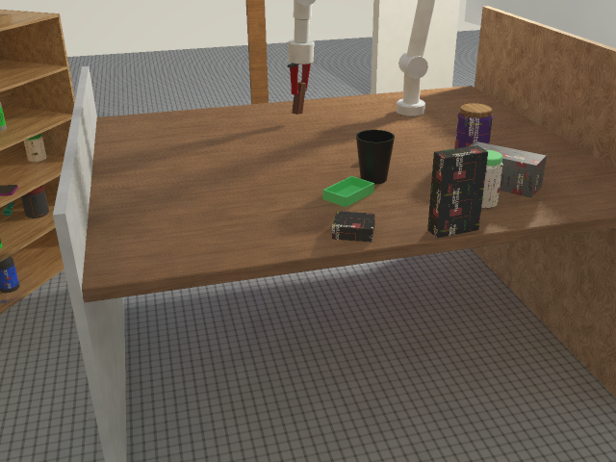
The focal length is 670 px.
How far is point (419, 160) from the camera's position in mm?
1726

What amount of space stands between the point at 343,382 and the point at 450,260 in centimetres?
79.6

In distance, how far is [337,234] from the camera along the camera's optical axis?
1.344 meters

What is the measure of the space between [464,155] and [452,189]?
7.0 cm

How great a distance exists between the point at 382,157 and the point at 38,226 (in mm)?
1380

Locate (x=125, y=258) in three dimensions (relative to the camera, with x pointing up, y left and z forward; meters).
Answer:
(-0.053, 0.353, 1.293)

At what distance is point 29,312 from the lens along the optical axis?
2194mm

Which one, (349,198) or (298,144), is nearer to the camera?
(349,198)

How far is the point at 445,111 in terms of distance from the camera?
2.088 meters

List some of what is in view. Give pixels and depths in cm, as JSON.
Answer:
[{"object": "box", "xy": [456, 191], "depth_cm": 131.5}, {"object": "jar", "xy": [474, 124], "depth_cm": 166.2}, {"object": "block", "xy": [299, 98], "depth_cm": 195.3}, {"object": "tray", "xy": [348, 191], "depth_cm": 155.3}]

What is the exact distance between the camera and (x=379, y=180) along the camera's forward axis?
1.589m

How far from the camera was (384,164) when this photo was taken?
5.145 feet

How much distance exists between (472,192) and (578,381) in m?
0.845

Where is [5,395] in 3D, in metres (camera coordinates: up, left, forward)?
(-0.453, 0.835, 1.840)

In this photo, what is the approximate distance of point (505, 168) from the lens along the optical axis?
152.4 cm

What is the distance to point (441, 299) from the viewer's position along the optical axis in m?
2.232

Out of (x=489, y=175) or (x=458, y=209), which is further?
(x=489, y=175)

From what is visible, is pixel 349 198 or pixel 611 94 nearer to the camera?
pixel 349 198
